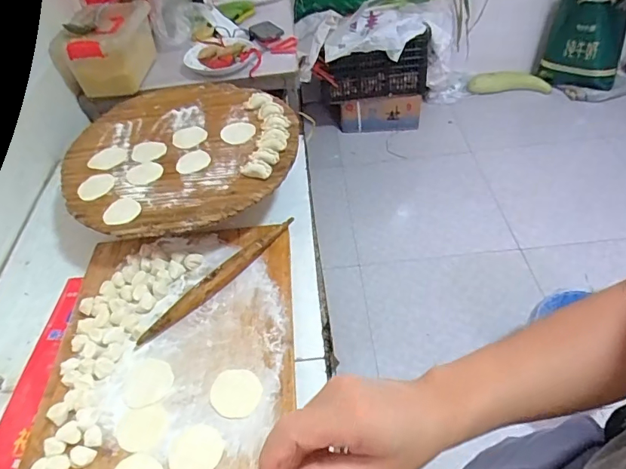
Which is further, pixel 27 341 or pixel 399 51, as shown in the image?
pixel 399 51

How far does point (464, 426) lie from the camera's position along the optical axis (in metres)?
0.291

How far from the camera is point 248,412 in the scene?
0.626 m

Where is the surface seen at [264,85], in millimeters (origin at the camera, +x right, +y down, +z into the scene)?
(-138, -423, 1295)

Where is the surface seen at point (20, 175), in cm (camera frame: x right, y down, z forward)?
(-65.9, -13.3, 102.7)

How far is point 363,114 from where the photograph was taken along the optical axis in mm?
2331

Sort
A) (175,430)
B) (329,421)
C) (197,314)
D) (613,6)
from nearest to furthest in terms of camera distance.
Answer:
(329,421), (175,430), (197,314), (613,6)

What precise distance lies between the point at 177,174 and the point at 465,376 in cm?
68.1

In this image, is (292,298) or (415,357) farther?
(415,357)

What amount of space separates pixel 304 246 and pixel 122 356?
35.9cm

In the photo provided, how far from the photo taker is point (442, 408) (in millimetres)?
292

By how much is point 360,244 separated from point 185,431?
1271 millimetres

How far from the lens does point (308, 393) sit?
678mm

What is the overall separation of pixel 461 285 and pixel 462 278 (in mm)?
33

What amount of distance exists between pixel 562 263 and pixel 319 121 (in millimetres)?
1401

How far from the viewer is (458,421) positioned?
0.953 feet

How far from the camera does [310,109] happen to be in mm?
2438

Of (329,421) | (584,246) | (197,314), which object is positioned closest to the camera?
(329,421)

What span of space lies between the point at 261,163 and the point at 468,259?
1.112 meters

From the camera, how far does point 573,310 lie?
14.27 inches

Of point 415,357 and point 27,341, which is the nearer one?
point 27,341

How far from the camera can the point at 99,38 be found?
1159 millimetres

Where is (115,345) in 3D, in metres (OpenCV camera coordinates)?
(-0.308, 0.174, 0.712)
